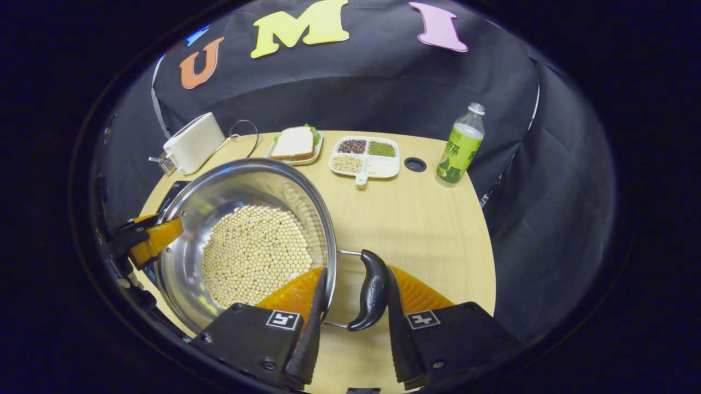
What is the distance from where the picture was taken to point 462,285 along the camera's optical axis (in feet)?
0.730

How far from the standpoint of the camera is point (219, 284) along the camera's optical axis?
156mm

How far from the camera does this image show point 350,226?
1.024 feet

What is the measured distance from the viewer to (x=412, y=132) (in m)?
0.598

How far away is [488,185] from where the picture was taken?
718mm

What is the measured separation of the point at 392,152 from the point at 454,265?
12.82 inches

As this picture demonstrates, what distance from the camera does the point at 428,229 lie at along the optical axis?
0.298m

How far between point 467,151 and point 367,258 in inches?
11.42

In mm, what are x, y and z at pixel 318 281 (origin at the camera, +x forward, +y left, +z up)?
(110, 23, -64)

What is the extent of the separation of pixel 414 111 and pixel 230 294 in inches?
28.51

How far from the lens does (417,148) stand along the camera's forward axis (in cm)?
45.5

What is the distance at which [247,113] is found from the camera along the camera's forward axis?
1.787ft

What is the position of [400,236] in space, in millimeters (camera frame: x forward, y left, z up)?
(293, -84, -70)

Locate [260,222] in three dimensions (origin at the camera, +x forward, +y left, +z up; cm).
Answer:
(21.2, 12.2, -3.2)

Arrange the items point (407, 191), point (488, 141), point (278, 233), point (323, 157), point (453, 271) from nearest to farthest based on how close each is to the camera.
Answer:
1. point (278, 233)
2. point (453, 271)
3. point (407, 191)
4. point (323, 157)
5. point (488, 141)

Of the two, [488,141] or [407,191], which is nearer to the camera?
[407,191]

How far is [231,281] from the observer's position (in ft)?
0.530

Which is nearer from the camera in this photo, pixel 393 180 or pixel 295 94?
pixel 393 180

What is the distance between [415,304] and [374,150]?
41.1 cm

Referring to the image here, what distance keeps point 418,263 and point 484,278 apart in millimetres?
143

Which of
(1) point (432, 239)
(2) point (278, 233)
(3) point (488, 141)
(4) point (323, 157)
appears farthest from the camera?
(3) point (488, 141)

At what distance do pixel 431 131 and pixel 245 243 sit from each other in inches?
27.39

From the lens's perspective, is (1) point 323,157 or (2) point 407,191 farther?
(1) point 323,157
